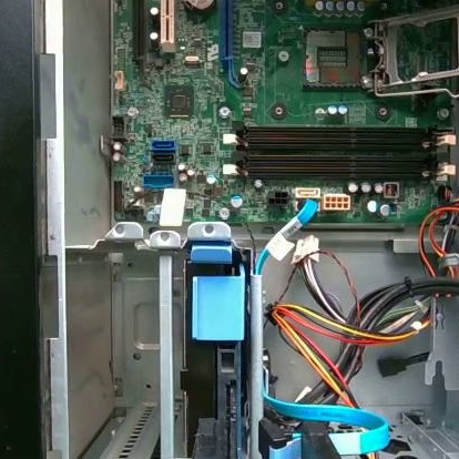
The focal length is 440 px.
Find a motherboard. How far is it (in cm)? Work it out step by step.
Location: (256, 105)
Opposite edges: (112, 111), (451, 111)
Span in pixels = 451 - 112 = 339 px
Actual span ≈ 24.2 cm
Distance = focal length · actual span / span in pixels = 440 · 24.2 / 339 = 31.4 cm
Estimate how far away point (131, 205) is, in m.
0.31
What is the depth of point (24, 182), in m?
0.16
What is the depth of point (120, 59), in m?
0.31
